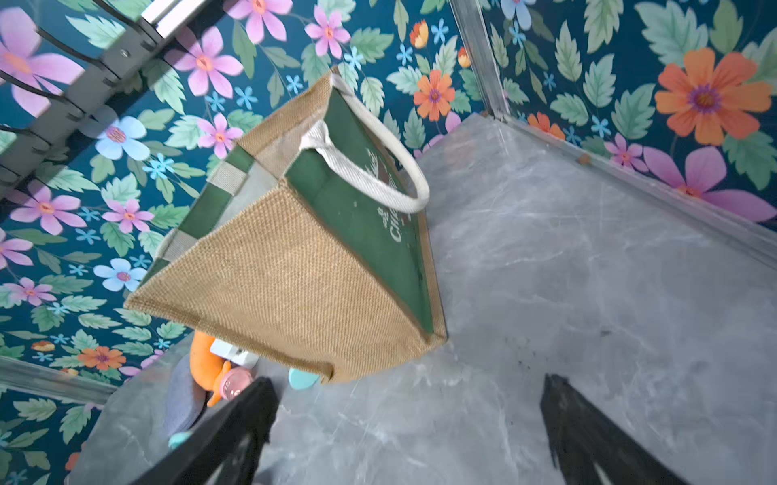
the bag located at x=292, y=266 from gripper fingertips	131 mm
